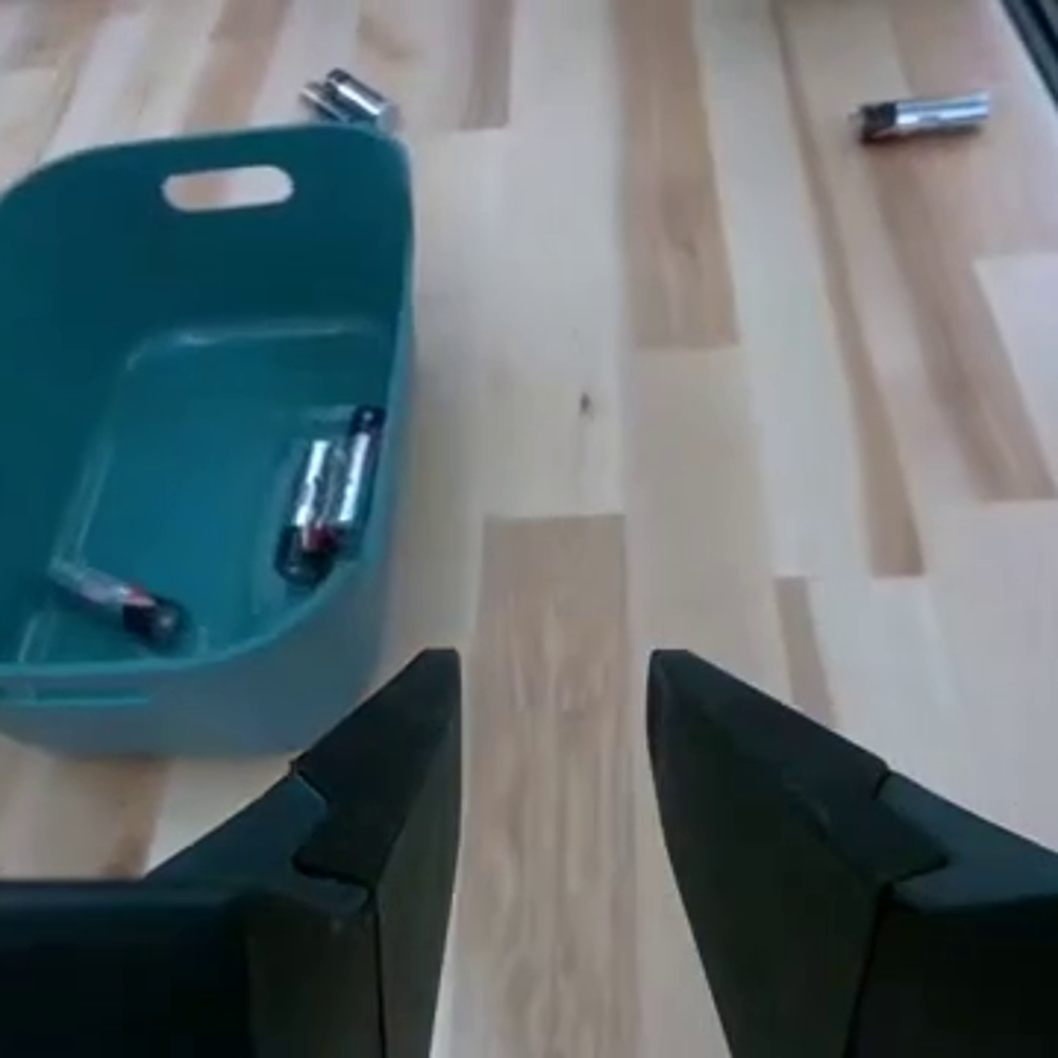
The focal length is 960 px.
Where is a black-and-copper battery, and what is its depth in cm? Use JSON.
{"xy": [307, 542], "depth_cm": 30.3}
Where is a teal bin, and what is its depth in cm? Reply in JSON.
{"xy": [154, 339], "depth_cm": 37.7}
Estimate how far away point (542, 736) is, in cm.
26.9
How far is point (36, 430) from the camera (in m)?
0.326
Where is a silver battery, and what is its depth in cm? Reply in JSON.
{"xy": [900, 119], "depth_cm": 39.1}
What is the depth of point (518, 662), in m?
0.284
